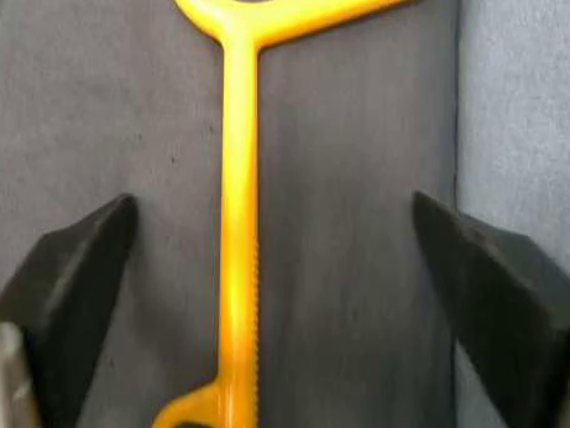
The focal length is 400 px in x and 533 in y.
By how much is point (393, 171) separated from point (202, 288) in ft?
0.260

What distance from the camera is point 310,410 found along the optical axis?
14.2 centimetres

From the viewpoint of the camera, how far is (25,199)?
0.397 feet

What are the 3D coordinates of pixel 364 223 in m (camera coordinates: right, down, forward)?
(0.029, 0.003, 0.154)

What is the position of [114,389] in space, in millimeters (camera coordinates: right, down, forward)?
(-56, 43, 125)

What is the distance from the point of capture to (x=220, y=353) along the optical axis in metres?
0.128

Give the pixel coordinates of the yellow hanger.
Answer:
(239,167)

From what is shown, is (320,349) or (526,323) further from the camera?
(320,349)

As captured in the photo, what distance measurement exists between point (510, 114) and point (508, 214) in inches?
0.97

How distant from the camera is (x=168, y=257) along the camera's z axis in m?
0.133

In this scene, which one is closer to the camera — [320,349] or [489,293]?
[489,293]

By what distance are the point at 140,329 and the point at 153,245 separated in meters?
0.021

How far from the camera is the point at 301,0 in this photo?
0.144m

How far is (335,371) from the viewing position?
14.6 cm

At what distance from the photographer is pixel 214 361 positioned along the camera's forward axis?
0.134 metres

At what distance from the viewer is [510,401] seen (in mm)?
95

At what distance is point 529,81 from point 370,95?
0.050 metres
